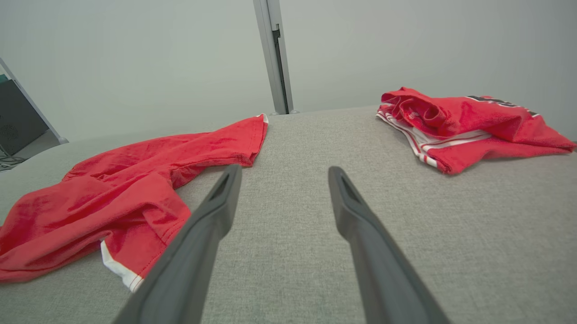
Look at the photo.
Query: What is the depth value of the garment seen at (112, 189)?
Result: Approx. 26 cm.
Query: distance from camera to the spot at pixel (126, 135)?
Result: Approx. 51 cm.
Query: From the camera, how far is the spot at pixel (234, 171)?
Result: Approx. 10 cm.
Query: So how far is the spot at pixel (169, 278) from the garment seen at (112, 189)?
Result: Approx. 26 cm.
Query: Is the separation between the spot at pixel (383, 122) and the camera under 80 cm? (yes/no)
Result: Yes.
